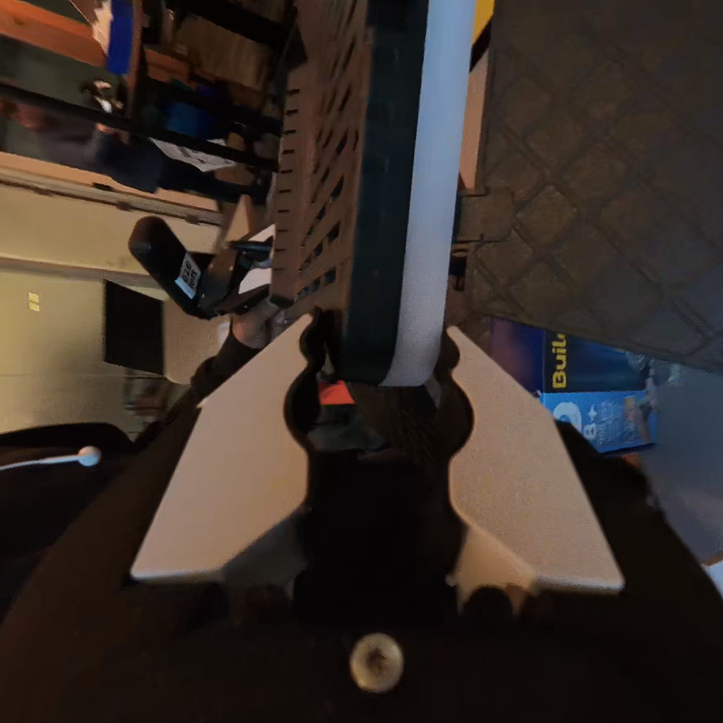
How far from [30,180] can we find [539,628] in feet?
17.016

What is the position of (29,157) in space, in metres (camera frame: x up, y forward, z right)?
(1.829, 4.081, -2.969)

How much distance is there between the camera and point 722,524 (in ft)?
1.396

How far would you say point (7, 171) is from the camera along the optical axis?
389.3 cm

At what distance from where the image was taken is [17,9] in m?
3.032

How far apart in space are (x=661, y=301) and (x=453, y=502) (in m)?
0.099

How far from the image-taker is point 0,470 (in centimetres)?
36.2

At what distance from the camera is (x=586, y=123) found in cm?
12.8

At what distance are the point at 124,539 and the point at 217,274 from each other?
437 mm

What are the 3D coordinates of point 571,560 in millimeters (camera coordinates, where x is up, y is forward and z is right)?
(-30, 64, 31)

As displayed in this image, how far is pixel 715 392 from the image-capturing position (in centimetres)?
43.4

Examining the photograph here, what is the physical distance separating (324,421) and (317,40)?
64.2cm

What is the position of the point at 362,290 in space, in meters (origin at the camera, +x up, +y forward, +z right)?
(0.019, 0.120, 0.001)

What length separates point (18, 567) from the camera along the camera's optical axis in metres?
0.304

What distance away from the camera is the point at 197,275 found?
47.2 cm

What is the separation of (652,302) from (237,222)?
6.890 feet

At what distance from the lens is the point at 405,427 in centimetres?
36.9
